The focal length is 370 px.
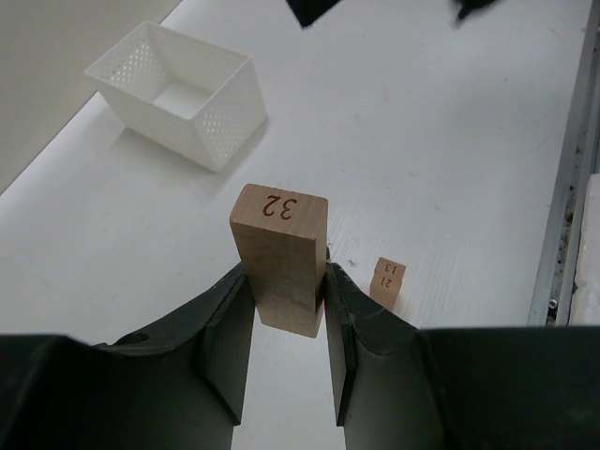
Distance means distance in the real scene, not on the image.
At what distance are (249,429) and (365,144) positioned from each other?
14.07 inches

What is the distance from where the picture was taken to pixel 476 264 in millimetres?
389

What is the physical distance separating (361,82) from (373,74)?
0.024 meters

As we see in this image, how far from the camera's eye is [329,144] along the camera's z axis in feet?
1.615

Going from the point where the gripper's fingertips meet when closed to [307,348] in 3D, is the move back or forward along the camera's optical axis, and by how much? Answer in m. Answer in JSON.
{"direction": "forward", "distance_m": 0.222}

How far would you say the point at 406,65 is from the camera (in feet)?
1.793

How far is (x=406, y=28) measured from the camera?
0.587 metres

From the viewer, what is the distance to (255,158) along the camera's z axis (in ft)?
1.634

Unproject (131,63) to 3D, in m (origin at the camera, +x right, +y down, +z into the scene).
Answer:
(-0.249, -0.243, 0.528)

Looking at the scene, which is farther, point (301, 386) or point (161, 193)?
point (161, 193)

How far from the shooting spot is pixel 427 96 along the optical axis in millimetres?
511

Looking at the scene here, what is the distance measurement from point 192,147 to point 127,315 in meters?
0.218

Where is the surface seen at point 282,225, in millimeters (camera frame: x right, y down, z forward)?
(-5, -1, 96)

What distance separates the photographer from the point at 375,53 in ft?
1.861

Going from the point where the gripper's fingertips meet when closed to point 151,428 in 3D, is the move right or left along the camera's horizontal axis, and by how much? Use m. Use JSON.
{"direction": "left", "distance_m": 0.019}

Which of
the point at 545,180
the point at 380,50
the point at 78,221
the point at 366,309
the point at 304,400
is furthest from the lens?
the point at 380,50

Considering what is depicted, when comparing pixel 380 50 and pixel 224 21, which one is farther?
pixel 224 21

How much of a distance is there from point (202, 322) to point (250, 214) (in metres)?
0.030

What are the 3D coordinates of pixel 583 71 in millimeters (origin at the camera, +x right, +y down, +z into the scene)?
(385, -217, 497)

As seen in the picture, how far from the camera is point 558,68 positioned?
0.505 meters

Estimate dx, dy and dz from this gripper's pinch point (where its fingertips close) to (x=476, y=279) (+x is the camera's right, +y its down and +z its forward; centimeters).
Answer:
(18.8, 3.6, 23.2)

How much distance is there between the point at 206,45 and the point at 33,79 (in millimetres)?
266

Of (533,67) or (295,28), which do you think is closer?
(533,67)

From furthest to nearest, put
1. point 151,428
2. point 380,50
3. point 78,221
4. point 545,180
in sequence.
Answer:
point 380,50 → point 78,221 → point 545,180 → point 151,428

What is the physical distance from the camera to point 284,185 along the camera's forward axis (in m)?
0.471

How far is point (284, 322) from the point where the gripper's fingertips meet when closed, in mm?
21

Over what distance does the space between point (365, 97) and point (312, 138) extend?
10.3 centimetres
